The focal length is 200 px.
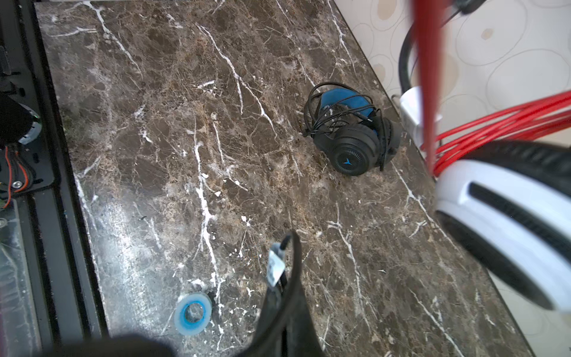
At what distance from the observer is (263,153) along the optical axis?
410 millimetres

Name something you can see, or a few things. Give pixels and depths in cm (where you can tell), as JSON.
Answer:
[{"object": "white tag", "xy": [276, 267]}, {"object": "red strand", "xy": [427, 77]}, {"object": "black headphones", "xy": [351, 145], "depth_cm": 37.1}, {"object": "ear cups", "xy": [500, 198]}]

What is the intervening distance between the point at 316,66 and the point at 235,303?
0.53m

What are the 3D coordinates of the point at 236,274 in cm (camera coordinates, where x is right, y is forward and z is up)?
(-8.0, 33.2, -15.3)

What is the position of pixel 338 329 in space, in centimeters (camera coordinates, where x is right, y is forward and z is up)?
(9.4, 35.1, -25.2)

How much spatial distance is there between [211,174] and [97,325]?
243 millimetres

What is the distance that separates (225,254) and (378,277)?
0.30 m

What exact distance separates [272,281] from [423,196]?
1.748 ft

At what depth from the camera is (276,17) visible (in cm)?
53.8

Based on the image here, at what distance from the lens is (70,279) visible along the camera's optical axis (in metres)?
0.27

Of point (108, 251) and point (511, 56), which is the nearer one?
point (108, 251)

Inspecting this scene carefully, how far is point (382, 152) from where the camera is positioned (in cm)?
39.4

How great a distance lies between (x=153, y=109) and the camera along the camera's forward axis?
0.37m

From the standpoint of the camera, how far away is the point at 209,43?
1.480 feet

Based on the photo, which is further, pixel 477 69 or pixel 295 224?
pixel 477 69

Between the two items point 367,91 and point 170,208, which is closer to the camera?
point 170,208

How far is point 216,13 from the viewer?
483mm

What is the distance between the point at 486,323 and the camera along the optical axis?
440 mm
